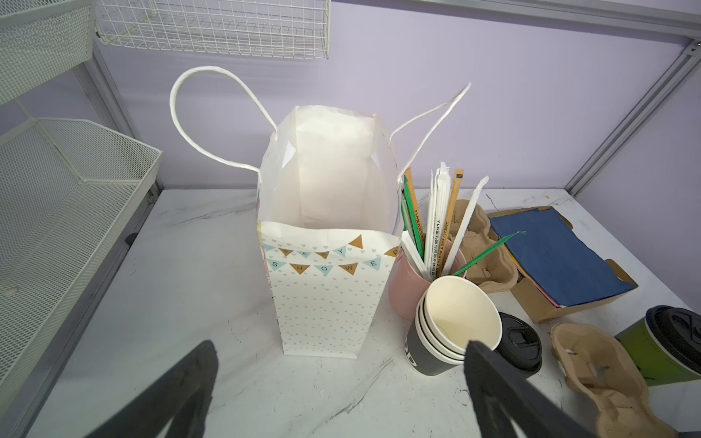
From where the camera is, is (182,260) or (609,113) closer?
(182,260)

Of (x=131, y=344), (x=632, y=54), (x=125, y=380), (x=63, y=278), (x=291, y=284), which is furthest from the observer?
(x=632, y=54)

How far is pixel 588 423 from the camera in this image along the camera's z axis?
1.168 ft

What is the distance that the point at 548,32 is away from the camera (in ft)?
1.583

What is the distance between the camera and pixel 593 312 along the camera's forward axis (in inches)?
18.74

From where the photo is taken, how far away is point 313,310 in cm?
27.4

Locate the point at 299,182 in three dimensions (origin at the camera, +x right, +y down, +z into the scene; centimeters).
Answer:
(-7.6, -5.2, 41.1)

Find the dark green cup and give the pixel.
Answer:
(660,349)

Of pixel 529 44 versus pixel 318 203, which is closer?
pixel 318 203

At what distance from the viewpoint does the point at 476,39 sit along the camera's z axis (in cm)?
47.5

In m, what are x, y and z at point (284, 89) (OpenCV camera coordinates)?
(-0.121, -0.239, 0.497)

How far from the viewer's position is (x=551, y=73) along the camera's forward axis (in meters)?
0.537

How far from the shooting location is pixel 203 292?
0.420 metres

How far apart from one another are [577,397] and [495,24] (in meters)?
0.610

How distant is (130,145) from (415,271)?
1.471ft

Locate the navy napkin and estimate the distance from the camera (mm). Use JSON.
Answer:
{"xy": [558, 261], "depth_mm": 482}

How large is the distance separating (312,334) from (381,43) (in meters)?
0.482

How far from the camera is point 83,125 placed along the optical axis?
0.324 metres

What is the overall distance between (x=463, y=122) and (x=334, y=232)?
0.545 m
